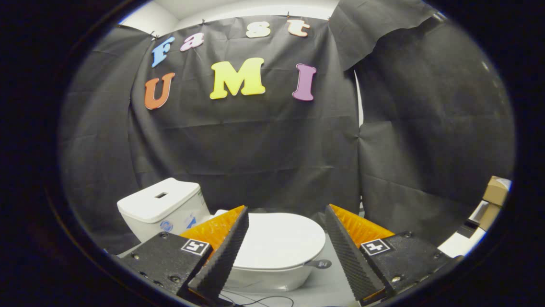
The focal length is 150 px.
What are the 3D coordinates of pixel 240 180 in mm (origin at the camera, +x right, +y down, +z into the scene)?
(-252, 240, 1187)

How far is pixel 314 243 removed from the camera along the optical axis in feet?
1.375

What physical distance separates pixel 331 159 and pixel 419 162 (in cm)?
68.0

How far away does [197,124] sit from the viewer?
1.068m

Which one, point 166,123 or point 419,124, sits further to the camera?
point 166,123

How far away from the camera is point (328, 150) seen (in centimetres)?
110.8

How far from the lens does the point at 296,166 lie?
3.835ft

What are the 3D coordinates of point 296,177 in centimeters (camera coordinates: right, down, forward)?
(18.5, 21.9, 119.1)

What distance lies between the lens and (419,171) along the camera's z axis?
45.4 centimetres

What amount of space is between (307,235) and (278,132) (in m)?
0.817

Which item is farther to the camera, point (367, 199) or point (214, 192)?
point (214, 192)

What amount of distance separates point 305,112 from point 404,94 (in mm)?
714

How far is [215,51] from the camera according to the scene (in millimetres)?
923

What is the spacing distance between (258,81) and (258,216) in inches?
38.64

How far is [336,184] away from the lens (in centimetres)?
111.1

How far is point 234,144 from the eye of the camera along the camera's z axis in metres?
1.116

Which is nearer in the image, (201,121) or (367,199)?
(367,199)

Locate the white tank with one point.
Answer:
(163, 206)
